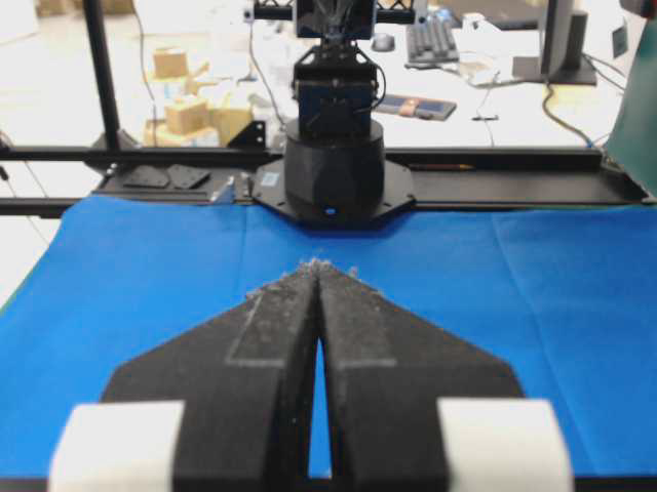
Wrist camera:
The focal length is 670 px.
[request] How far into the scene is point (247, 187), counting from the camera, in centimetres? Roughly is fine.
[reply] 92 centimetres
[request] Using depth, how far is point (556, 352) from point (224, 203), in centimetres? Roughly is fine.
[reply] 47 centimetres
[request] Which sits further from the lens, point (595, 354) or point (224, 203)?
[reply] point (224, 203)
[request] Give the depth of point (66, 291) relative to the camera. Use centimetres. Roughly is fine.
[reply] 71 centimetres
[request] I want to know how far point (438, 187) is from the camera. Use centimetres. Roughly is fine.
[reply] 93 centimetres
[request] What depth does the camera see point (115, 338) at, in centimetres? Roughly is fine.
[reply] 64 centimetres
